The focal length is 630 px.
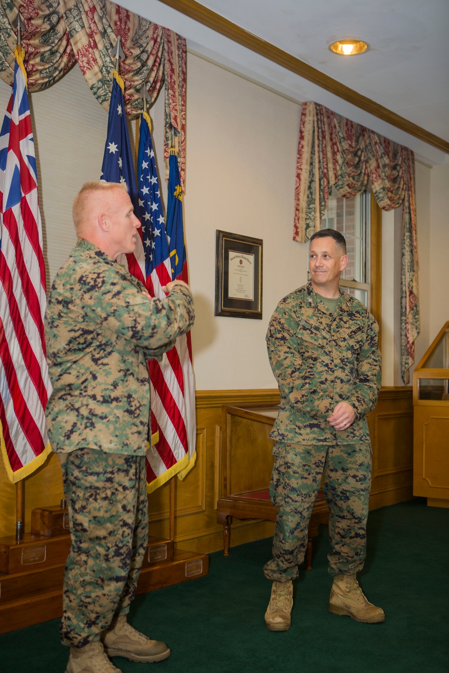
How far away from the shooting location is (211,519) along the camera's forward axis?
13.1ft

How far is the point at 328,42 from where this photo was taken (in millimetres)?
4008

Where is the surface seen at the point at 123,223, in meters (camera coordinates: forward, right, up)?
(2.09, -0.34, 0.38)

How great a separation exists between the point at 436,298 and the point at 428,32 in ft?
10.0

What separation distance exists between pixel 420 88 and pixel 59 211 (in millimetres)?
2996

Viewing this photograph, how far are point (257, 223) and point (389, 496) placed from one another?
2796 mm

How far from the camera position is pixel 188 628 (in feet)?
8.66

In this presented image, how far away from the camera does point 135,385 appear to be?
2.03 metres

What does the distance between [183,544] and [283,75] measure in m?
3.19

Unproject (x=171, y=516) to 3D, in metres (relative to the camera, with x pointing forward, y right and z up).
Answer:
(3.49, -0.29, -1.01)

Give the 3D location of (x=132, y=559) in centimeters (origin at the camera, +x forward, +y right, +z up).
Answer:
(217, -32, -77)

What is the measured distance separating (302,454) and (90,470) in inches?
39.0

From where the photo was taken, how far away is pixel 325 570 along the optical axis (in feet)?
11.5

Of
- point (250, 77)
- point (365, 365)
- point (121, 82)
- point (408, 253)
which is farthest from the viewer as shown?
point (408, 253)

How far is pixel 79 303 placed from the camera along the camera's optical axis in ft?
6.39

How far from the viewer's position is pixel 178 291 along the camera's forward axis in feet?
6.82

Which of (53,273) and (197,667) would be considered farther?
(53,273)

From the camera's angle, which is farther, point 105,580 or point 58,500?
point 58,500

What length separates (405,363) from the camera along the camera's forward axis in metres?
5.77

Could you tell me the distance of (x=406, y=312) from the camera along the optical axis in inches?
226

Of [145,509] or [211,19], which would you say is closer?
[145,509]

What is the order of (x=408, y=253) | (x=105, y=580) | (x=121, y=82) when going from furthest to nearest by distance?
(x=408, y=253)
(x=121, y=82)
(x=105, y=580)

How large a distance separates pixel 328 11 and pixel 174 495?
2.95 m
